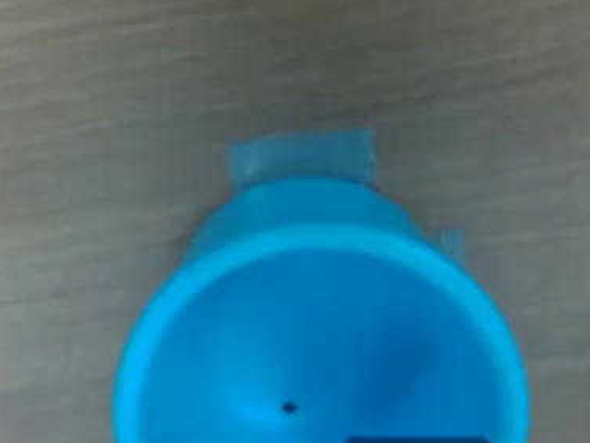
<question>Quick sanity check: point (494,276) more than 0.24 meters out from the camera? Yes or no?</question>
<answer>yes</answer>
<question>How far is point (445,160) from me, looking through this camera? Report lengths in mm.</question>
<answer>Looks like 296 millimeters.</answer>
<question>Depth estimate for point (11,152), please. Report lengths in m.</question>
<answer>Depth: 0.293 meters.</answer>
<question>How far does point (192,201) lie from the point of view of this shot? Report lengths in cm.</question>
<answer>29.9 centimeters or so.</answer>
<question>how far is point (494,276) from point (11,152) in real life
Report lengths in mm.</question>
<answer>About 154 millimeters apart.</answer>
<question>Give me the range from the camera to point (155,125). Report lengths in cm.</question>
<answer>I'd estimate 29.1 centimeters.</answer>
